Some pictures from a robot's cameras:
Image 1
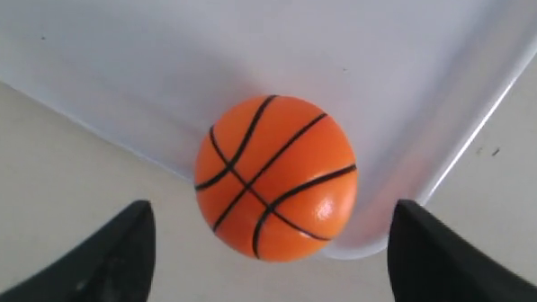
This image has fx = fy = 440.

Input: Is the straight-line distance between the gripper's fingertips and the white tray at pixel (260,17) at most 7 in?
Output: Yep
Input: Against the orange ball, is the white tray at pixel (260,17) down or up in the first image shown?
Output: up
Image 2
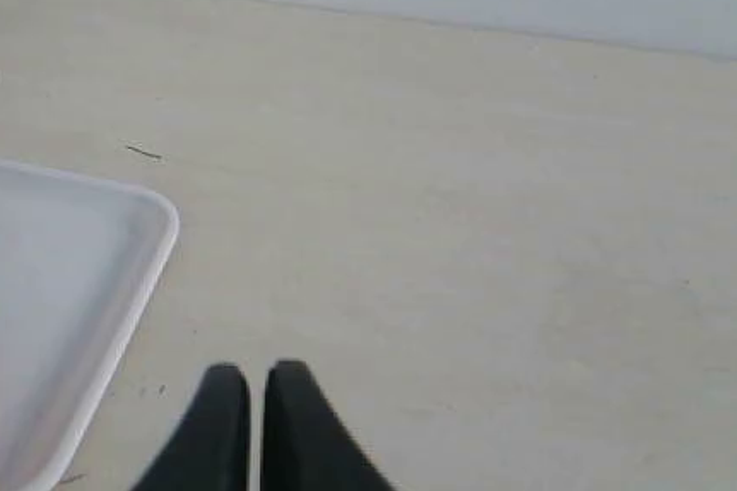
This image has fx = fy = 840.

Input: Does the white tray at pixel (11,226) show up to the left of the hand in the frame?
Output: Yep
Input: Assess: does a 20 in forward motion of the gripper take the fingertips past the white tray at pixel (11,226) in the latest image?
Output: Yep
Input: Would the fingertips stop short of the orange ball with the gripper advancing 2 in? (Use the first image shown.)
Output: Nope
